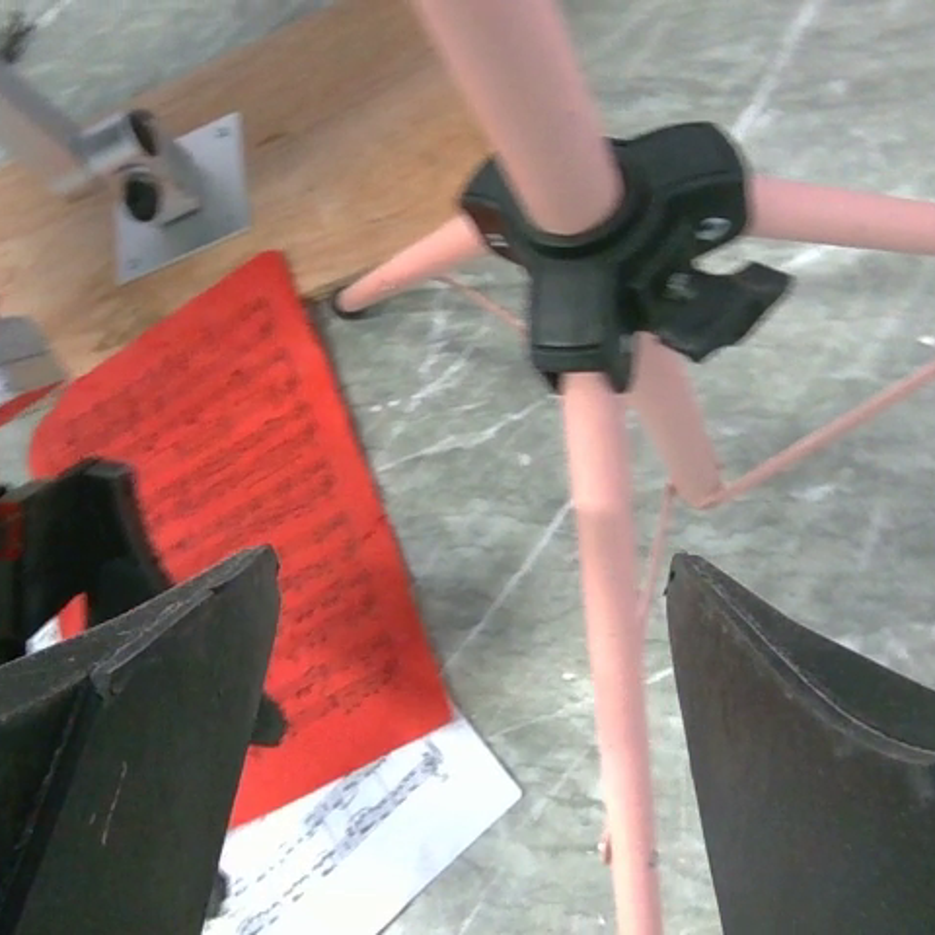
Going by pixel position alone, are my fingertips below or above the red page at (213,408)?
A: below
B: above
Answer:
A: below
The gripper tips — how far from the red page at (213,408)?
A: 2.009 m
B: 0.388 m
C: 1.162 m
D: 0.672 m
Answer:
B: 0.388 m
